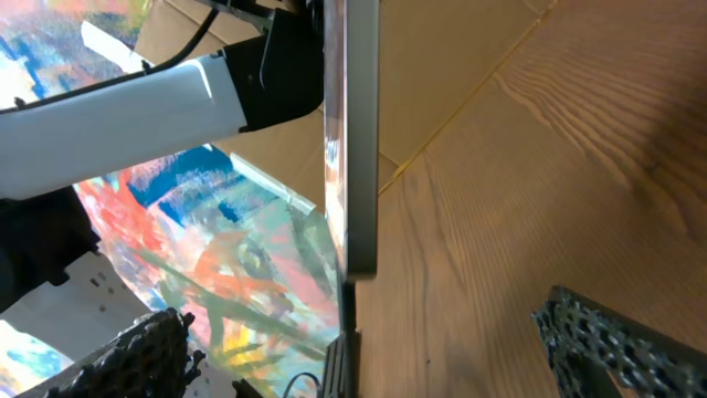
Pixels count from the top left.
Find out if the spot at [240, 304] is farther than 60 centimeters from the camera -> yes
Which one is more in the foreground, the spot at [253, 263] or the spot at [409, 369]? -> The spot at [409, 369] is in front.
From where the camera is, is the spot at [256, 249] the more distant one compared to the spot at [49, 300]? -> yes
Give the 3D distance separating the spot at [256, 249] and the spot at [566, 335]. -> roughly 95.1 centimeters
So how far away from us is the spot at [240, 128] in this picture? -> 24.8 centimeters from the camera.
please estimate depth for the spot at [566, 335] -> It's 7.5 centimeters away.
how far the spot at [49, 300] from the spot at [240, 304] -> They're about 85.1 centimeters apart.
